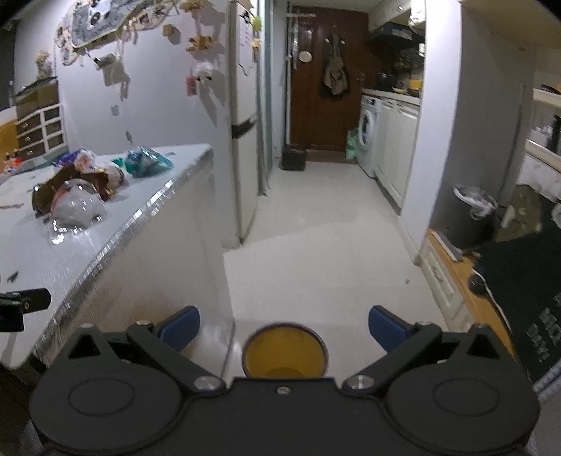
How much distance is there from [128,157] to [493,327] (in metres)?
1.260

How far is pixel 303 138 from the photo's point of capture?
3.106m

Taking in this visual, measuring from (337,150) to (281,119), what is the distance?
0.850 m

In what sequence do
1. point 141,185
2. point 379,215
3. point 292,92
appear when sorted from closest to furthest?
point 141,185, point 379,215, point 292,92

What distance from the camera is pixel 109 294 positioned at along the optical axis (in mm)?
274

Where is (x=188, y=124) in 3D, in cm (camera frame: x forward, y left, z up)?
(112.6, 48.4, 58.7)

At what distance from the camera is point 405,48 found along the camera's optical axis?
2.110 metres

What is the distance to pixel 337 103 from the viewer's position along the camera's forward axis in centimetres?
282.3

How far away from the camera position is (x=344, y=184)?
7.828ft

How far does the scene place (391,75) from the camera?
7.470 ft

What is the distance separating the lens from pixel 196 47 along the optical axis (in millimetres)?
883

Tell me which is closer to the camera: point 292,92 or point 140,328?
point 140,328

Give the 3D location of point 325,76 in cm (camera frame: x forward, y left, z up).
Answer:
(262.5, -45.3, 198.6)

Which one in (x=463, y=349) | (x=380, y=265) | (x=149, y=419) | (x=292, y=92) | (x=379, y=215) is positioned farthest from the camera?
(x=292, y=92)

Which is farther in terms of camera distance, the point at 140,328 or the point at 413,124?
the point at 413,124

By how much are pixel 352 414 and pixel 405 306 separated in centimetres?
128.7

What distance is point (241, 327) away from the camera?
1070 mm

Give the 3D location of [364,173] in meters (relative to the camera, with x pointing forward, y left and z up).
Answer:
(2.679, -0.836, 0.769)

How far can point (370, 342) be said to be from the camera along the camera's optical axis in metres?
1.011

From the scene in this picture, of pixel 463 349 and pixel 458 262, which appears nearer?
pixel 463 349

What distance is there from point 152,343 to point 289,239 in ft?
5.061

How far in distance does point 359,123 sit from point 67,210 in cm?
294.2

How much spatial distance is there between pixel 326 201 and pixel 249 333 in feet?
4.370
